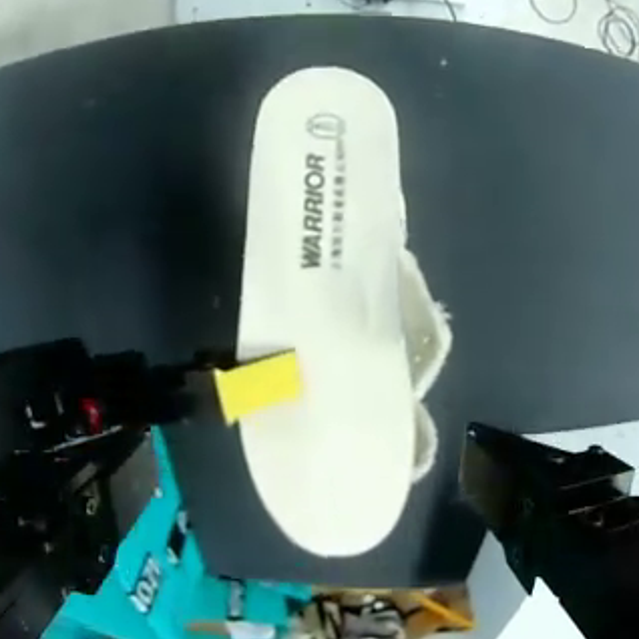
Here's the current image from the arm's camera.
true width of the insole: 71 mm
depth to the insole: 188 mm
